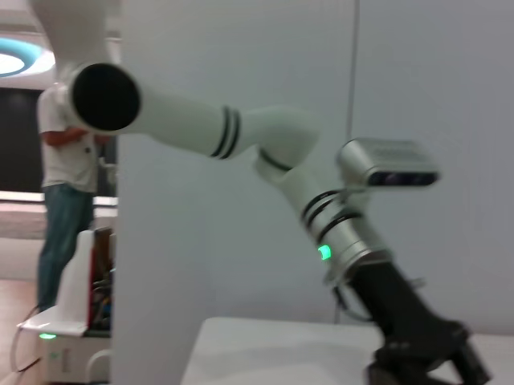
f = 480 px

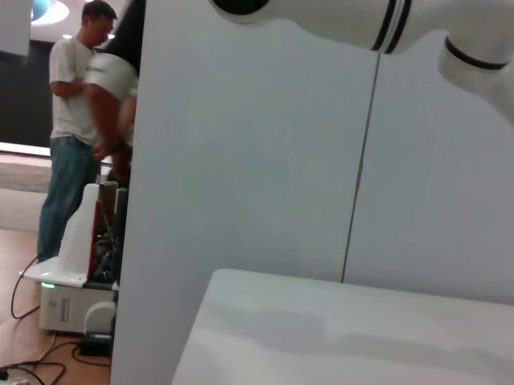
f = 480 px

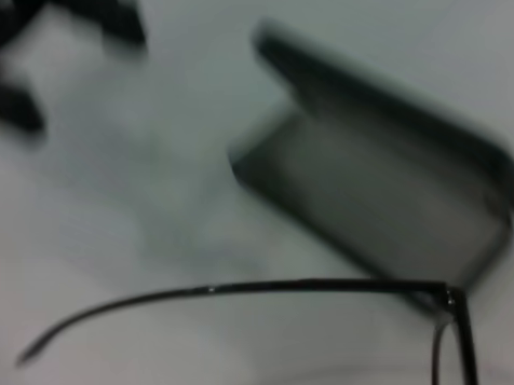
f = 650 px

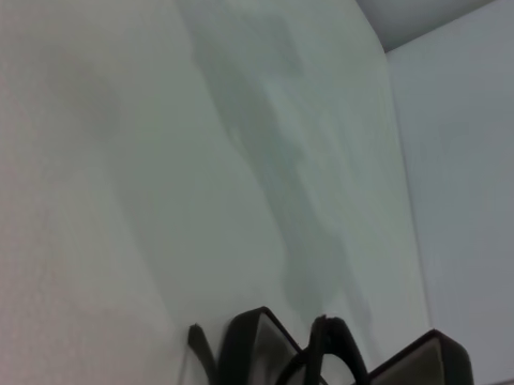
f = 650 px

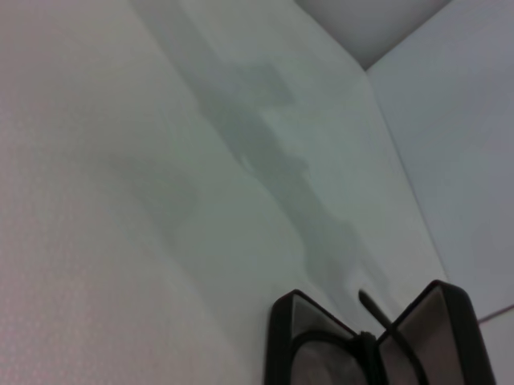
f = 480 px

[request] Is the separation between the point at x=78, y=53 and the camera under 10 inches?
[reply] yep
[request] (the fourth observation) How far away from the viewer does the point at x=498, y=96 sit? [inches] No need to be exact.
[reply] 20 inches
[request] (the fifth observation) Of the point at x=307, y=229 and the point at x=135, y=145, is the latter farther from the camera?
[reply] nope
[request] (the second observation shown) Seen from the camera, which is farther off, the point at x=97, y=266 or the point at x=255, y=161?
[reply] the point at x=97, y=266
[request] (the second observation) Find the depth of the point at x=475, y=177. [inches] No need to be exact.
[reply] 29 inches
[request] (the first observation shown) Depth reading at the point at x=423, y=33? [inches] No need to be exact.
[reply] 29 inches
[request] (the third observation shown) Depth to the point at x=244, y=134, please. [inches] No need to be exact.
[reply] 16 inches
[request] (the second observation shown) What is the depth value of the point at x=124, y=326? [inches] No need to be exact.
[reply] 30 inches
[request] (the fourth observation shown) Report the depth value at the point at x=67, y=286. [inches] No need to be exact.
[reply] 6 inches
